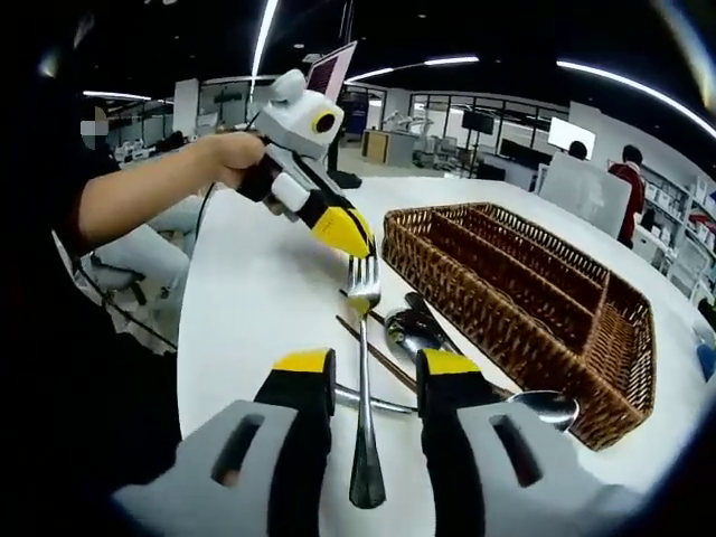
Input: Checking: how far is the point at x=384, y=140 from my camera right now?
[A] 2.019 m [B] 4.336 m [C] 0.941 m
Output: [B]
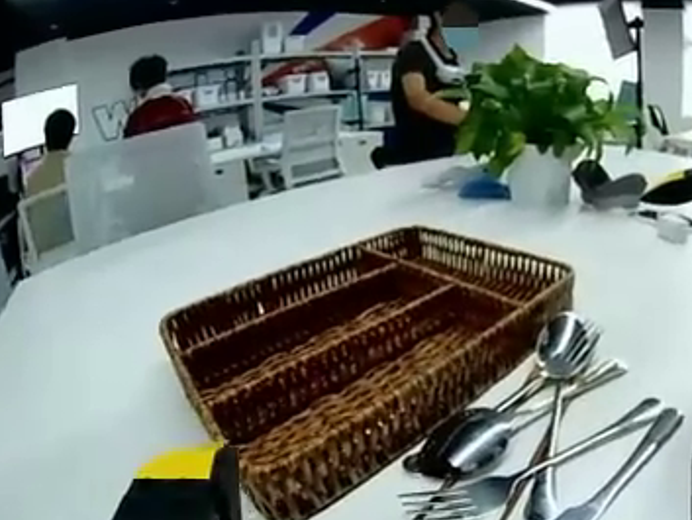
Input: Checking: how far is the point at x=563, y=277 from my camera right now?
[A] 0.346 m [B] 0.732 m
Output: [A]
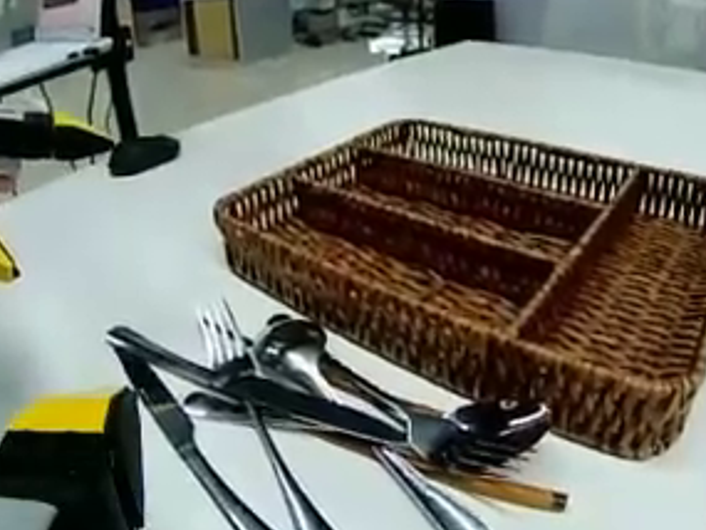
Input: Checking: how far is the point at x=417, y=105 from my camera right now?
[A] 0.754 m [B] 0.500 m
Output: [A]
